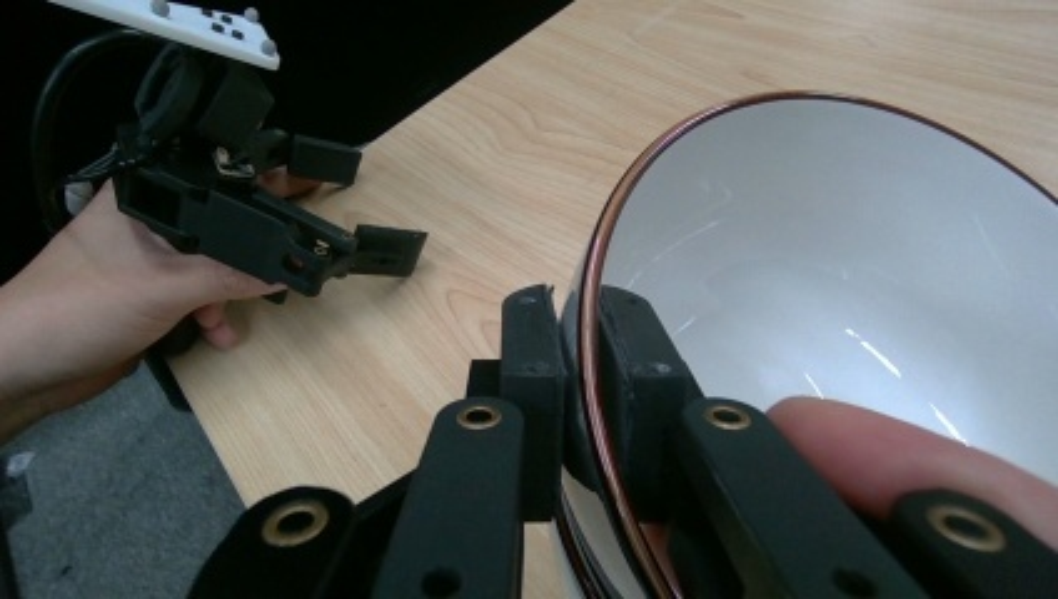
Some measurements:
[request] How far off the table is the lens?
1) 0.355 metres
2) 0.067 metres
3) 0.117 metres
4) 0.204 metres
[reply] 4
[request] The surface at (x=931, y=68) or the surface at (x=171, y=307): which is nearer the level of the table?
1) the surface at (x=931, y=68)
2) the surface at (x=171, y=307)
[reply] 1
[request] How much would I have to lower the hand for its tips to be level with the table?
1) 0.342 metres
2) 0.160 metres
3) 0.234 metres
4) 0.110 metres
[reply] 4
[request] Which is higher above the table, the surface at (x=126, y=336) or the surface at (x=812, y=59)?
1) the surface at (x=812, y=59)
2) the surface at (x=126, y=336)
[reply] 2
